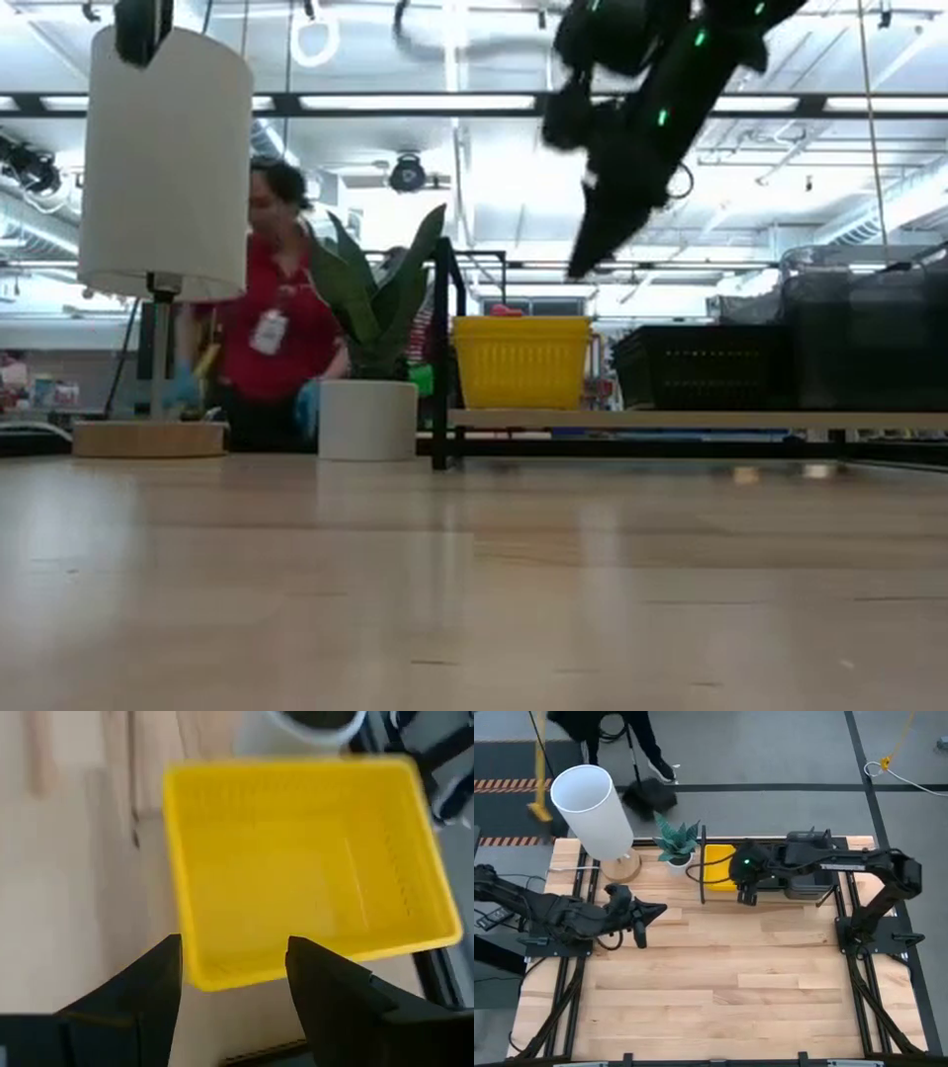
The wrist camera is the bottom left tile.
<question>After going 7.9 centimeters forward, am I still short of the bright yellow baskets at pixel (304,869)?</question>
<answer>Yes.</answer>
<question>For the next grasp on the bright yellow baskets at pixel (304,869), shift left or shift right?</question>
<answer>right</answer>
